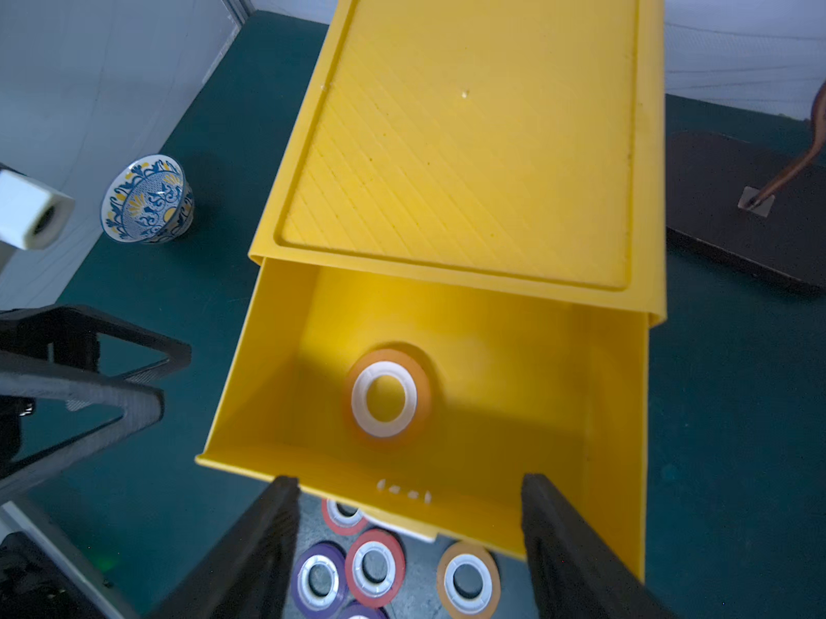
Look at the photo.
distance left right from fingers to the black metal stand at [764, 214]? Right 349mm
How much should the hand move up or down, in its own frame, to line up with the black metal stand at [764, 214]? Up 10mm
What's the remaining forward stroke to the black metal stand at [764, 214]? 274mm
